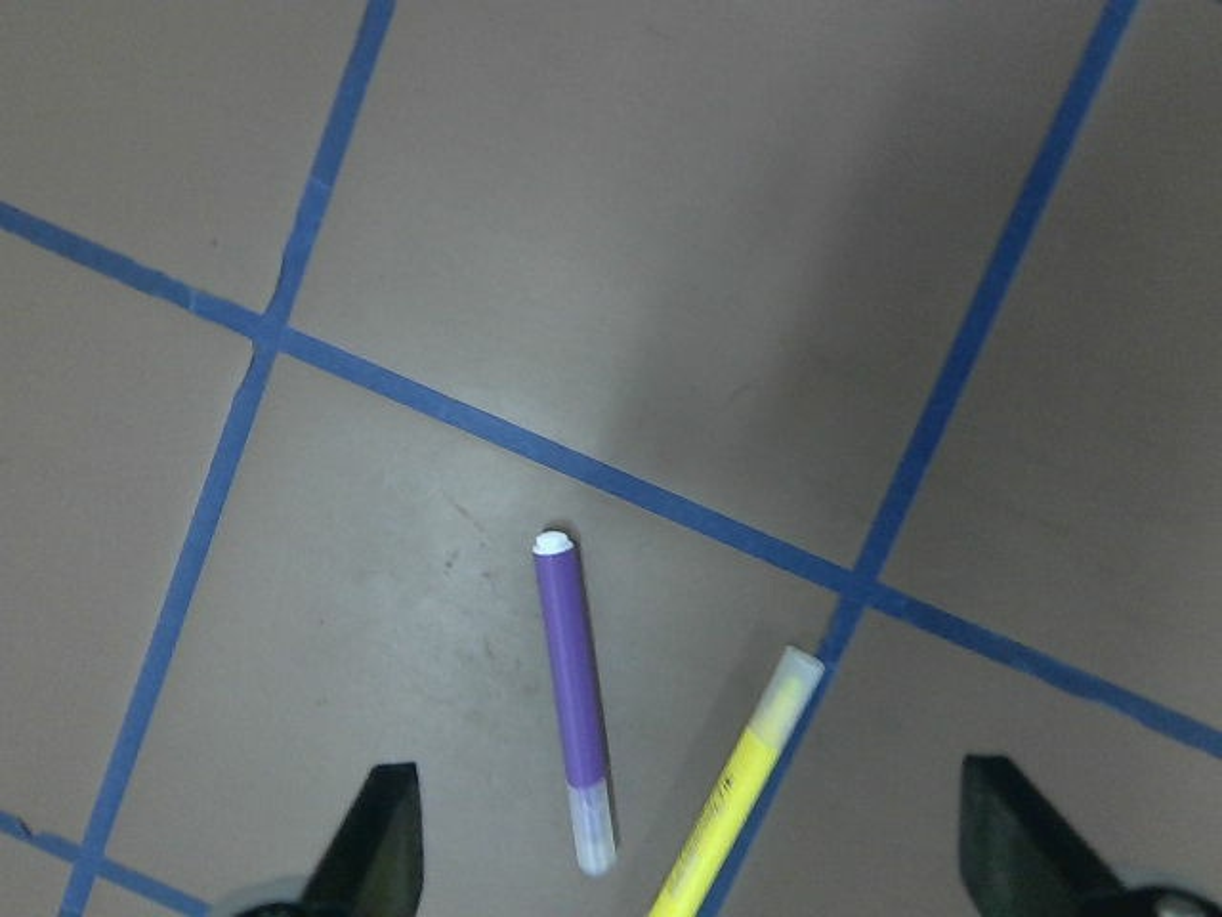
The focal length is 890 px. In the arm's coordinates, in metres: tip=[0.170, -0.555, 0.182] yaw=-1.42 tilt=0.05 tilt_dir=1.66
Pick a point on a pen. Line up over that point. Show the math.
Pen: pixel (558, 568)
Where the gripper would land: (674, 559)
Error right in the image ~ -0.044 m
Error up in the image ~ 0.000 m
Image right, in the arm's axes = (cos(yaw), sin(yaw)) = (cos(-1.42), sin(-1.42)) = (0.150, -0.989)
Image up, in the arm's axes = (-sin(yaw), cos(yaw)) = (0.989, 0.150)
Move = error right * image right + error up * image up = -0.044 * (0.150, -0.989) + 0.000 * (0.989, 0.150) = (-0.007, 0.044) m
Target = tip + move = (0.170, -0.555) + (-0.007, 0.044) = (0.163, -0.511) m
Distance to move = sqrt((-0.007)**2 + 0.044**2) = 0.045 m
Lined up before the move (within 0.02 m)? 0.045 >= 0.02, so no
